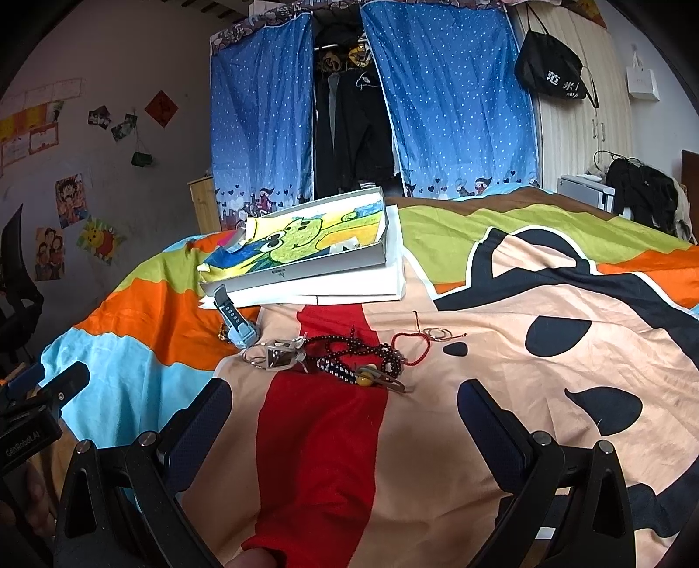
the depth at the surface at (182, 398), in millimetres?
around 252 millimetres

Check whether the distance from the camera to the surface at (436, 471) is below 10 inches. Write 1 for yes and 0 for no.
1

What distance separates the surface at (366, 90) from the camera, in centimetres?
around 96.9 centimetres

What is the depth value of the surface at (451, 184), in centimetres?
around 102.8 centimetres

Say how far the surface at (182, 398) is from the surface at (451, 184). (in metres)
around 1.193 metres

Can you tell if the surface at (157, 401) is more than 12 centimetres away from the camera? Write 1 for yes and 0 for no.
1

